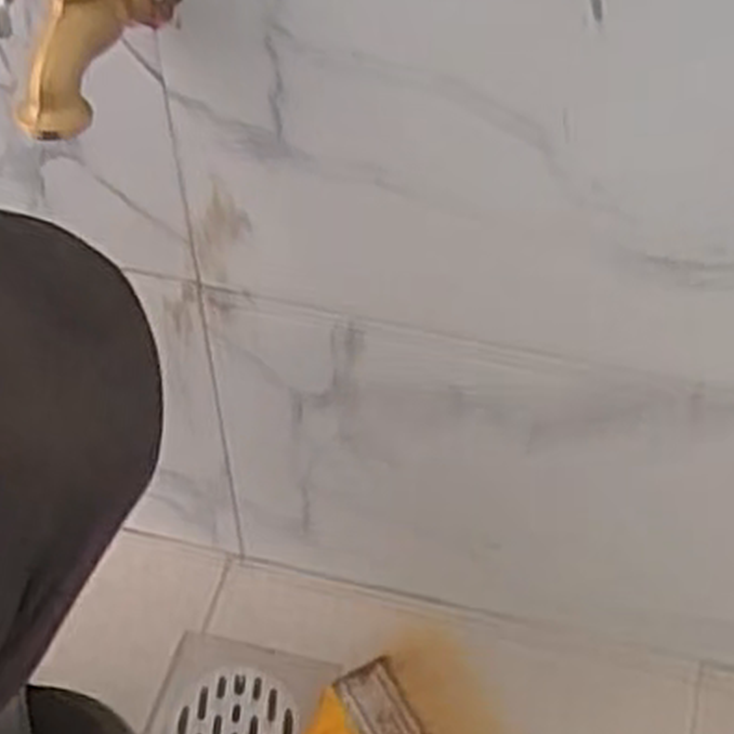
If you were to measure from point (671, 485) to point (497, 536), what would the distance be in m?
0.111

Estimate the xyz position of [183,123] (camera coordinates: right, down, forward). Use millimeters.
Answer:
(-72, -95, 460)

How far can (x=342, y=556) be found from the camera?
695 millimetres

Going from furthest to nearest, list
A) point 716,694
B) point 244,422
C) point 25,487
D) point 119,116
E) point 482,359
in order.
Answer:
point 716,694 → point 244,422 → point 482,359 → point 119,116 → point 25,487

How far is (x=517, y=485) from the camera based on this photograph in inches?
23.26

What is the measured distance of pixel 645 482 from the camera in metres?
0.560

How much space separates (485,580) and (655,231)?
0.298m

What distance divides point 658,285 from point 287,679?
1.173ft

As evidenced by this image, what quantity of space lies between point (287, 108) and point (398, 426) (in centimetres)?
19.7

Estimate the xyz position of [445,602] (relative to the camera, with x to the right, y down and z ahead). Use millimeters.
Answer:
(48, 145, 708)

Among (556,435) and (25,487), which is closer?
(25,487)

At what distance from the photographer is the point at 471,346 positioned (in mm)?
519

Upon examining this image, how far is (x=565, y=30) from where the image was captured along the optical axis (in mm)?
381

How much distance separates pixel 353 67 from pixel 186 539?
1.336 ft

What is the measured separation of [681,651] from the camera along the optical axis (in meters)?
0.690

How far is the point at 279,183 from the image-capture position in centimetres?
47.2

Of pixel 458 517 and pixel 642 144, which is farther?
pixel 458 517

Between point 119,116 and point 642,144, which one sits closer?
point 642,144

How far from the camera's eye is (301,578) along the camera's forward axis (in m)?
0.723

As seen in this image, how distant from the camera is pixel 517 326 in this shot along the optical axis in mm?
500

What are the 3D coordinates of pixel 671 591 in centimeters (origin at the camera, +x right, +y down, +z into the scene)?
(16.6, 12.3, 63.0)

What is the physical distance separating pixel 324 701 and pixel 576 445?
22.0 centimetres

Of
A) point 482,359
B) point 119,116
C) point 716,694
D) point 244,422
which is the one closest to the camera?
point 119,116
